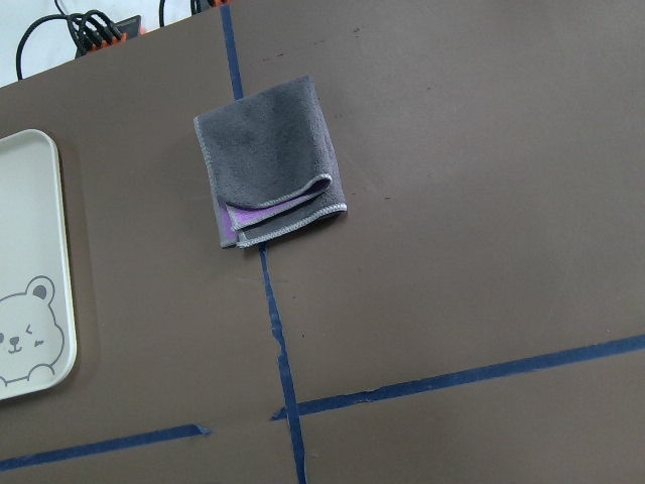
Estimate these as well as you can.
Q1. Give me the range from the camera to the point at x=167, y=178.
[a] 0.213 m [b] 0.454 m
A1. [b] 0.454 m

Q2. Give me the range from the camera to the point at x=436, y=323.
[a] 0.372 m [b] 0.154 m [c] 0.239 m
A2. [a] 0.372 m

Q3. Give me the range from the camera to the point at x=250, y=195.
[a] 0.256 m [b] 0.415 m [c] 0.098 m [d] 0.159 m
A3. [b] 0.415 m

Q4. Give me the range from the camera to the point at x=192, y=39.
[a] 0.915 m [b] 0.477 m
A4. [b] 0.477 m

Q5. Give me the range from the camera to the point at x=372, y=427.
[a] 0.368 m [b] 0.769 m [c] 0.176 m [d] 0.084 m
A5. [a] 0.368 m

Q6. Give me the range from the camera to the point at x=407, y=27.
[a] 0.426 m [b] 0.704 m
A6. [a] 0.426 m

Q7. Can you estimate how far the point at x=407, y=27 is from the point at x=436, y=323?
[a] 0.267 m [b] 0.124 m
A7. [a] 0.267 m

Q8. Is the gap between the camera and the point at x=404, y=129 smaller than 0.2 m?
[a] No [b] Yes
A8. [a] No

